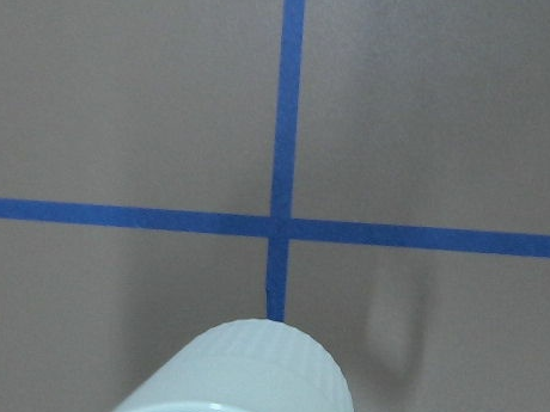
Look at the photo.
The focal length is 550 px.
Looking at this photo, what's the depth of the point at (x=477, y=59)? The point at (x=477, y=59) appears at a camera distance of 9.6 inches.
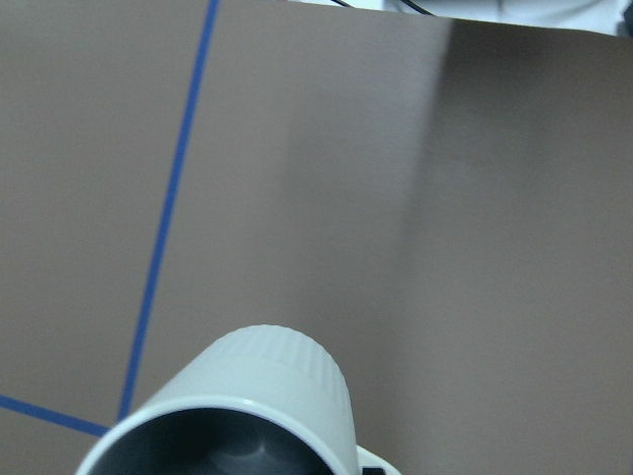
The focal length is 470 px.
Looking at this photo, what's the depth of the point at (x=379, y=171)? The point at (x=379, y=171) appears at a camera distance of 15.5 inches.
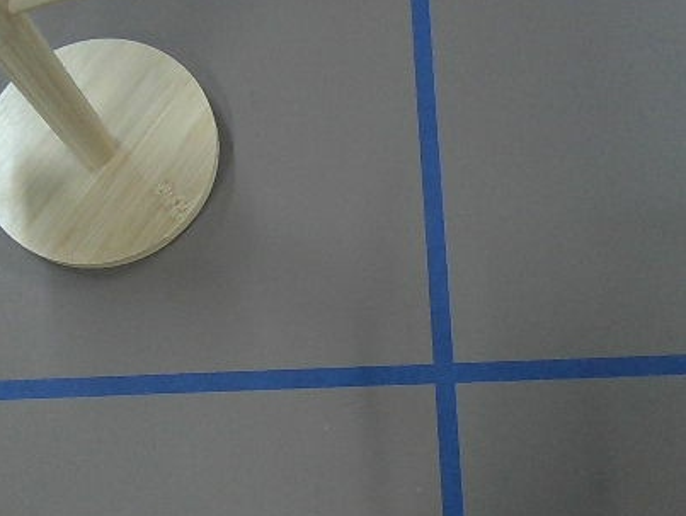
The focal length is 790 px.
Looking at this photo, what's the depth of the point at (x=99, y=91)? The point at (x=99, y=91) appears at a camera distance of 16.9 inches.
